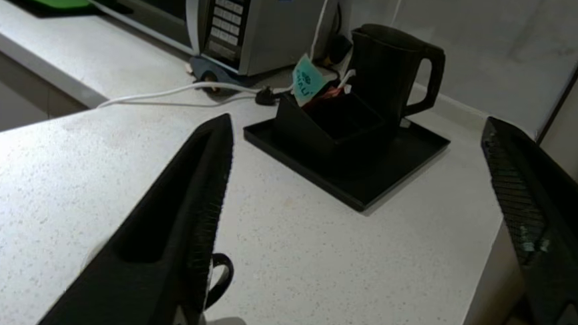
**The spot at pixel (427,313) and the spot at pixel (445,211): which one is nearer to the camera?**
The spot at pixel (427,313) is nearer.

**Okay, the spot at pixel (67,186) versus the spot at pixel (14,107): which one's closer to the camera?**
Looks like the spot at pixel (67,186).

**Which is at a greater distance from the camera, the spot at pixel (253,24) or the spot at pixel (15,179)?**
I'd go with the spot at pixel (253,24).

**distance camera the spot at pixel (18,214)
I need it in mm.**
Somewhere near 480 millimetres.

